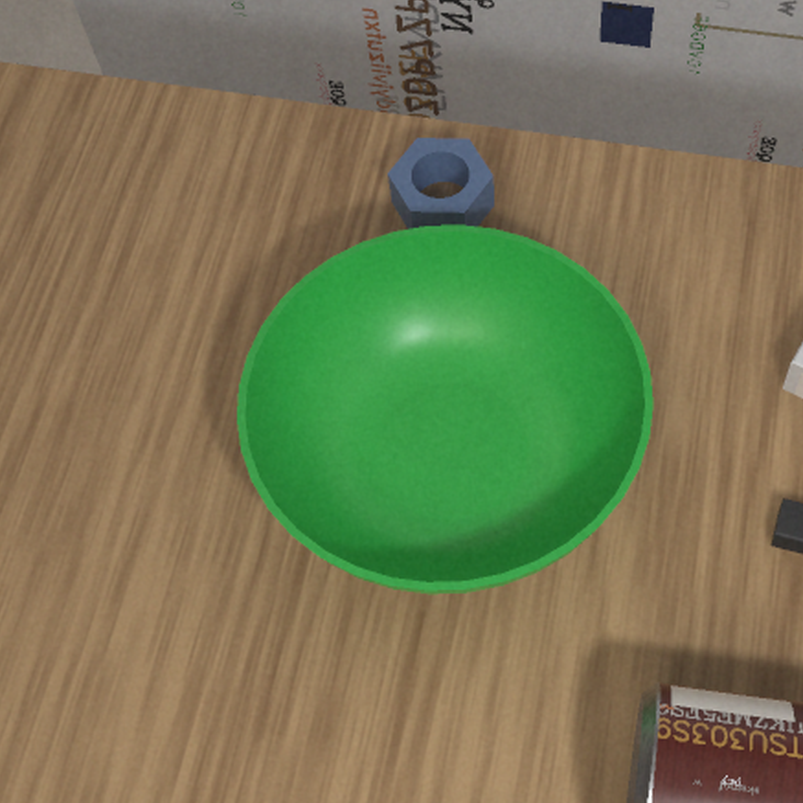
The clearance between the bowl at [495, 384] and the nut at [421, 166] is 3.3cm.
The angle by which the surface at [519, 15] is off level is 90°.
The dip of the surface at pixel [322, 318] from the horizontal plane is 63°.
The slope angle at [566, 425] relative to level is 34°.
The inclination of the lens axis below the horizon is 61°.
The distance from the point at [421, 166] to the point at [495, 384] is 10.6cm.
